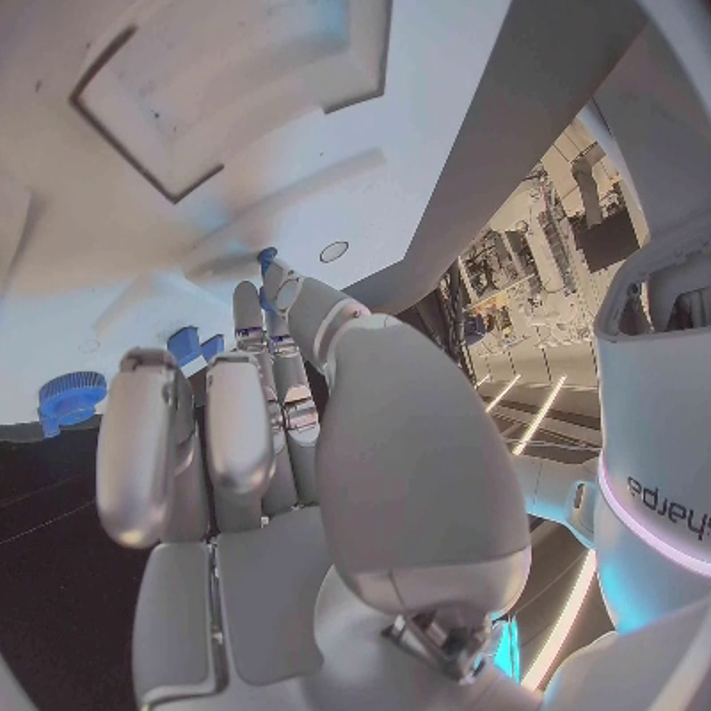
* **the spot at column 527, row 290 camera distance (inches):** 109
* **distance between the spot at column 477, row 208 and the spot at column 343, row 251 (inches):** 7
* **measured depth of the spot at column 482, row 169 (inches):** 6
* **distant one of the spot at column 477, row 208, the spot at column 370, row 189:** spot at column 477, row 208
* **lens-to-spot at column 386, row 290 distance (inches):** 15
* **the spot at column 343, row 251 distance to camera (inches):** 7
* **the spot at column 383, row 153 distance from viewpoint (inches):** 4
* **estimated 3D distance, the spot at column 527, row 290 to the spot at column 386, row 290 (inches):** 133
